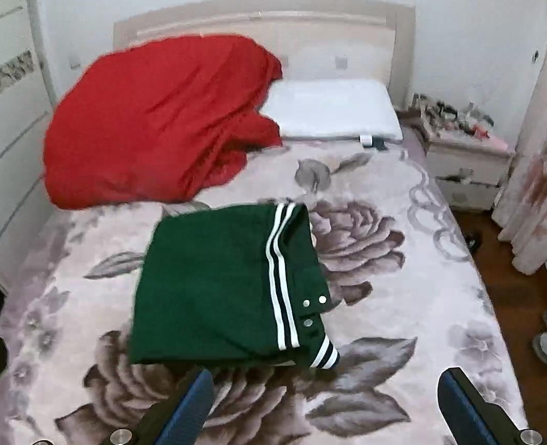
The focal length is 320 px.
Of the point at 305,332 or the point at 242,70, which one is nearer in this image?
the point at 305,332

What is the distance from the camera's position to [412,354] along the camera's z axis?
0.697 metres

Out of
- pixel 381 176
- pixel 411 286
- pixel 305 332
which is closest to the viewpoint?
pixel 305 332

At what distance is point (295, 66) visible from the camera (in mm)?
1656

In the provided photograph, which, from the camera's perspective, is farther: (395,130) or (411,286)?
(395,130)

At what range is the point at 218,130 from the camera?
122.8 cm

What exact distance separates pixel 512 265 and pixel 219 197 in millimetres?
1814

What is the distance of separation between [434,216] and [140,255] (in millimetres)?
1053

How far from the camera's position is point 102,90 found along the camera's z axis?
4.046ft

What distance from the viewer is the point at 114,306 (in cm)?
85.5

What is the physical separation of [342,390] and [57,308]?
92.6cm

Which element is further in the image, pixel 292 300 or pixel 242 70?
pixel 242 70

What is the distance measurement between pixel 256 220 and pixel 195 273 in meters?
0.189

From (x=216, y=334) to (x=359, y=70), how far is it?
1.649 meters

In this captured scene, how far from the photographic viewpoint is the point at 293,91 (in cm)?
160.7

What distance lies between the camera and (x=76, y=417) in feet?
1.966

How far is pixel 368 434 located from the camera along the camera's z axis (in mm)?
557

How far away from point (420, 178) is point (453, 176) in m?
0.729

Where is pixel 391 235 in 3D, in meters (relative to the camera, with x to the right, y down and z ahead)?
(0.392, 0.037, 1.023)

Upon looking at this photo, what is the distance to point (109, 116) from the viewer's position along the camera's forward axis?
3.828 feet

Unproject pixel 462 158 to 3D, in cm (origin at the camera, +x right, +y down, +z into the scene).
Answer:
(112.2, -44.4, 169.2)

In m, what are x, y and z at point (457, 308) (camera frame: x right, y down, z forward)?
(0.529, 0.234, 0.788)

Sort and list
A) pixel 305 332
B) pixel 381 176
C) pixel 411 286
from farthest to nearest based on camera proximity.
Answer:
pixel 381 176, pixel 411 286, pixel 305 332
